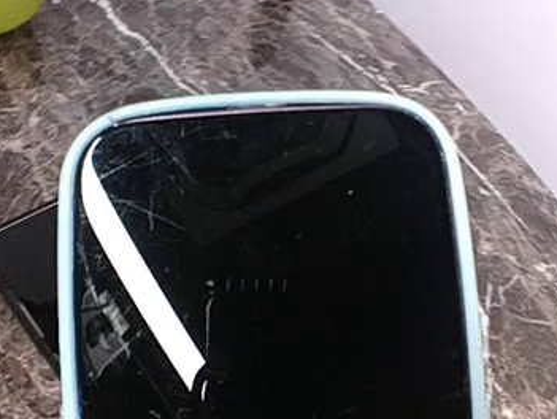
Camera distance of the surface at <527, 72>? Roughly 19.5 in.
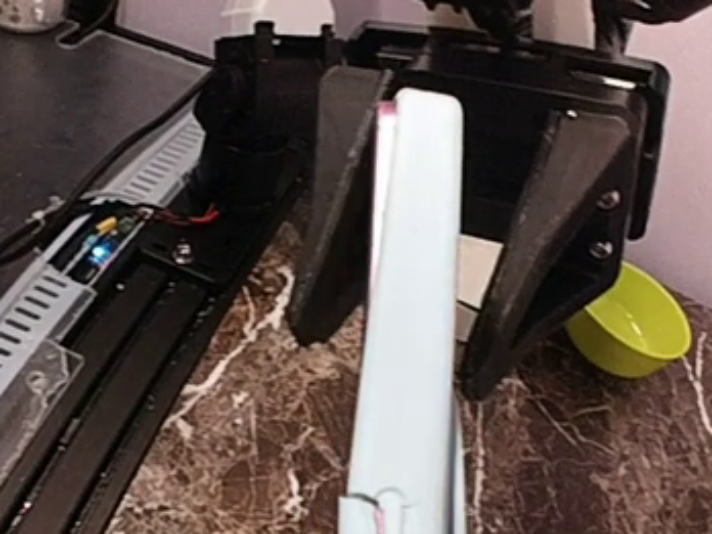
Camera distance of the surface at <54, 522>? Roughly 12.2 in.
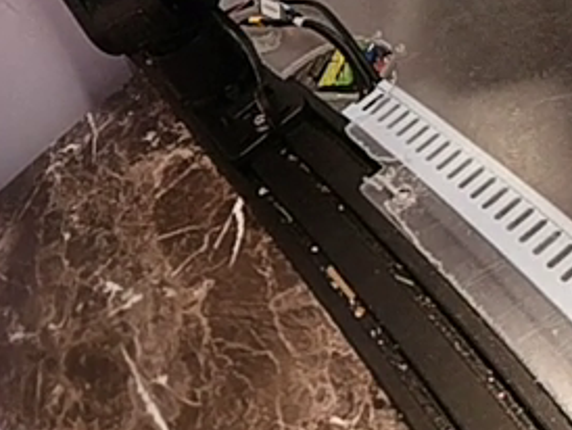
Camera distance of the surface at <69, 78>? Roughly 28.7 in.
